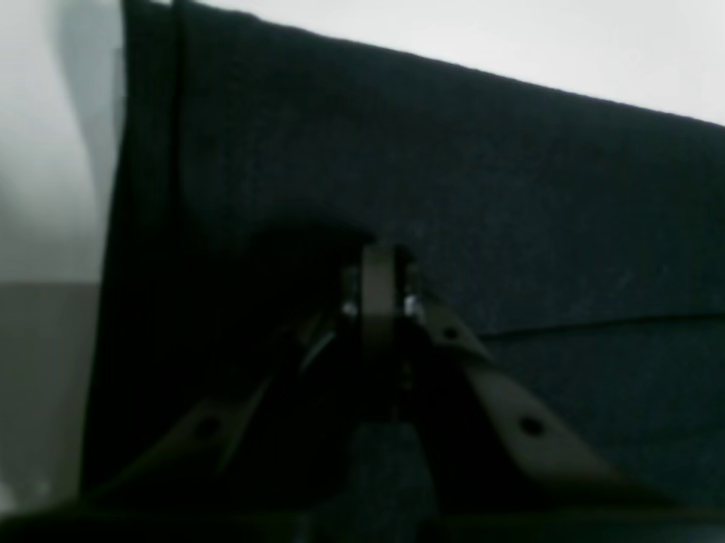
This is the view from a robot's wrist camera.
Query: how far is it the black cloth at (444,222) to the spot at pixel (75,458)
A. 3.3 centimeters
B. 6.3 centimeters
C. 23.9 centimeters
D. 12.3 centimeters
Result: D
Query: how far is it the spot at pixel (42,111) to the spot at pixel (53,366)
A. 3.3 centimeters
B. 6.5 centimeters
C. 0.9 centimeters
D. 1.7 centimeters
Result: B
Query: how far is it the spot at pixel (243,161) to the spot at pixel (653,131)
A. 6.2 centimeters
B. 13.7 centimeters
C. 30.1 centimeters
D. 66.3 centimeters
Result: B
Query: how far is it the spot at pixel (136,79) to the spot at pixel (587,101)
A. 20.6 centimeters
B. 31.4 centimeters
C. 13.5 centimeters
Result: C
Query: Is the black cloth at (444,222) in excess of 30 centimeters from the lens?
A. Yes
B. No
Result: B
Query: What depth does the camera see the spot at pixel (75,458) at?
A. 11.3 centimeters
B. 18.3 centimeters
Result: A
